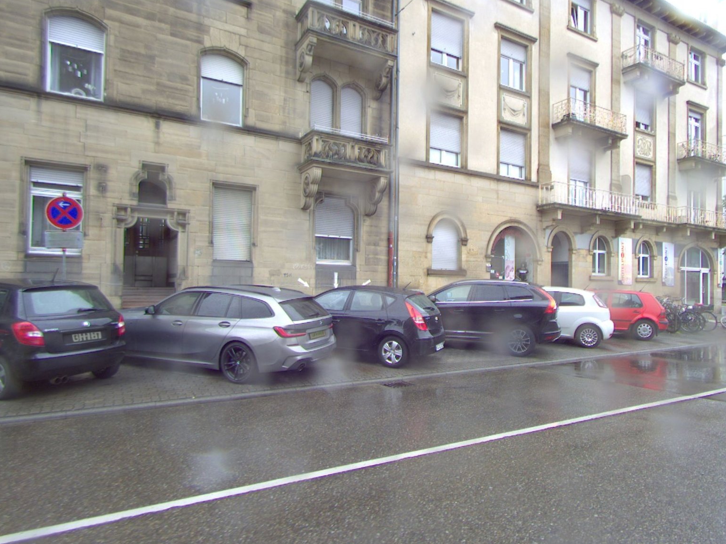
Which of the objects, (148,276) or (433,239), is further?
(433,239)

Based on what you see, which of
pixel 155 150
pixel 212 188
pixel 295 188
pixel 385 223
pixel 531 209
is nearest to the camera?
pixel 155 150

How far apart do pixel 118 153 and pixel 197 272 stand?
3.49 metres

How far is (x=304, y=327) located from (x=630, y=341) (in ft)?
32.7

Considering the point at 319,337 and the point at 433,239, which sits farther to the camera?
the point at 433,239

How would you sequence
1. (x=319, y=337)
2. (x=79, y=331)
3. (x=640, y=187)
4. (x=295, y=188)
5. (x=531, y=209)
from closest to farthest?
(x=79, y=331) → (x=319, y=337) → (x=295, y=188) → (x=531, y=209) → (x=640, y=187)

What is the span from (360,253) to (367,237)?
0.58 meters

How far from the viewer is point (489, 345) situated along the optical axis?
1141 cm

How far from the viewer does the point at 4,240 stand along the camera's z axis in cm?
1105

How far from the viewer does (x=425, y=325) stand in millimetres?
9117

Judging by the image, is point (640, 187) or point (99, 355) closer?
point (99, 355)

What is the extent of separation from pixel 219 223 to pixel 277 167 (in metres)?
2.37

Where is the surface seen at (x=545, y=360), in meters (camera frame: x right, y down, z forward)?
(4.05, 1.87, 10.17)

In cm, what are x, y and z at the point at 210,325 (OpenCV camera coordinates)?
(-244, 83, 756)

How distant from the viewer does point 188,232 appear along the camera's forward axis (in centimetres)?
1291

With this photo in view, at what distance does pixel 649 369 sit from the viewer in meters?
13.5

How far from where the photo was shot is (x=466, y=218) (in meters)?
17.7

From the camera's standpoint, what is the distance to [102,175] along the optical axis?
39.3 ft

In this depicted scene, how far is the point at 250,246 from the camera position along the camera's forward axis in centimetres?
1380

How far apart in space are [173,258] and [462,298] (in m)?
9.73

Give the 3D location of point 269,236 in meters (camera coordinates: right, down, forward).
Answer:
(-2.78, -1.00, 13.98)

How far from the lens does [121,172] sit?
12.2 m

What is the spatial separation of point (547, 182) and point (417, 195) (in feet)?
22.3
